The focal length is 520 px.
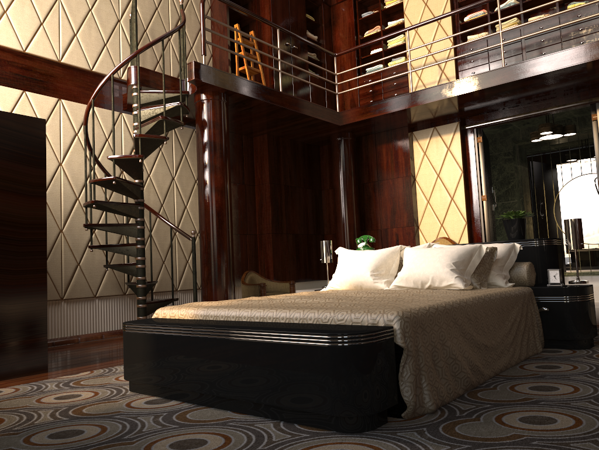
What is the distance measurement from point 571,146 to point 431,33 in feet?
8.26

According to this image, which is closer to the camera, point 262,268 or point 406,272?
point 406,272

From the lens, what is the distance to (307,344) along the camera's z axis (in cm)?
175

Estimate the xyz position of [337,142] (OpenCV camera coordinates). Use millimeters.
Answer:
(472, -1036, 6491)

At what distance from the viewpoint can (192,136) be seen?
574cm

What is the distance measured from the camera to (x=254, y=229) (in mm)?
6355

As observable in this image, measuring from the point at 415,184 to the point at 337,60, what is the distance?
2166 millimetres

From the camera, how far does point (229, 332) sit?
1.99 metres

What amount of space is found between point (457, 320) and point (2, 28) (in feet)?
14.0

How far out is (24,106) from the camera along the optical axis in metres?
4.35

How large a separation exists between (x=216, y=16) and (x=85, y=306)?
142 inches

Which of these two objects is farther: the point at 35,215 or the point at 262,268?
the point at 262,268

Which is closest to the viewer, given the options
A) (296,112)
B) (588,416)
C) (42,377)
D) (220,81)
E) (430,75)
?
(588,416)

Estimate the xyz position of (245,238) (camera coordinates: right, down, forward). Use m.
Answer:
(-0.65, 0.16, 6.21)

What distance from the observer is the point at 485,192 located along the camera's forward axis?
19.5 feet

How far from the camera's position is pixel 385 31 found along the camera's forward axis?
6.85 meters

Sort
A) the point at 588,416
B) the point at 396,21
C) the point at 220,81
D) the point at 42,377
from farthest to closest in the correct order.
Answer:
the point at 396,21 → the point at 220,81 → the point at 42,377 → the point at 588,416

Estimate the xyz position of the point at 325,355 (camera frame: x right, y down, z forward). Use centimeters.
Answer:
(9, 43, 170)

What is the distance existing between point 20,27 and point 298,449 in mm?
4359

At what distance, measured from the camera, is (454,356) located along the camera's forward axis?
2050 mm

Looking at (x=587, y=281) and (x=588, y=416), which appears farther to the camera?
(x=587, y=281)

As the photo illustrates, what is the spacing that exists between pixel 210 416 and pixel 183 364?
29cm

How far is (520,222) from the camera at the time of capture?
3.45m
